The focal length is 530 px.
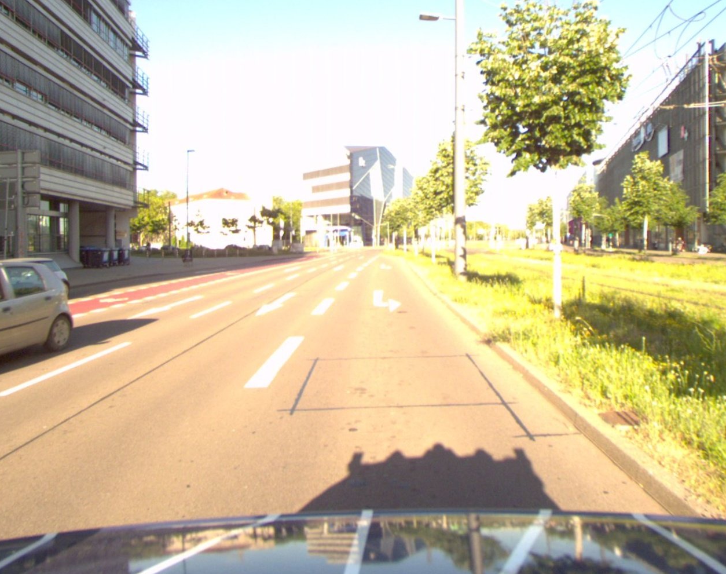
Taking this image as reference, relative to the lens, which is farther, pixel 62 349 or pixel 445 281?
pixel 445 281

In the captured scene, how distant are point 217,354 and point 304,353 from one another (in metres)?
1.36

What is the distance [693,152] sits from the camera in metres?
61.9

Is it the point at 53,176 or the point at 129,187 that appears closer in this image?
the point at 53,176

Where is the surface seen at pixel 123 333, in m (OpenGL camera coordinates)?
(-4.77, -0.90, -10.63)

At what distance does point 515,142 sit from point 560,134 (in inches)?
39.0

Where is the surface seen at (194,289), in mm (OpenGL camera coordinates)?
(-6475, -60, -20390)

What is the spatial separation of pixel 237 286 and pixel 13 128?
14.1 m

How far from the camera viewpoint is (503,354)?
7080mm

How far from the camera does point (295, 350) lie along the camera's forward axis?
842cm

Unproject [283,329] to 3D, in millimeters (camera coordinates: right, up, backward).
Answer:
(-1539, -805, -10341)

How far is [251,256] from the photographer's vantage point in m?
56.5

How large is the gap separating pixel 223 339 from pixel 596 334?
6.19 metres

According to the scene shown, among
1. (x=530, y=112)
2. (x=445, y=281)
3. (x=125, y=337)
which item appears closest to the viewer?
(x=530, y=112)

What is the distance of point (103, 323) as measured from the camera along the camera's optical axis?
12239 mm

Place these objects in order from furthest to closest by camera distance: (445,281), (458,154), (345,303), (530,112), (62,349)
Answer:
1. (445,281)
2. (458,154)
3. (345,303)
4. (62,349)
5. (530,112)

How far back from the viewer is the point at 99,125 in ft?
113

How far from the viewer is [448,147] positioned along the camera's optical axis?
64.5 ft

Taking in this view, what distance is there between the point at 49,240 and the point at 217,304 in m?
21.5

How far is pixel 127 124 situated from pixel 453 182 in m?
30.7

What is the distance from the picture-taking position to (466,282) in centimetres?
1622

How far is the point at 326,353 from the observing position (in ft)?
26.6

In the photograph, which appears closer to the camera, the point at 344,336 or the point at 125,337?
the point at 344,336
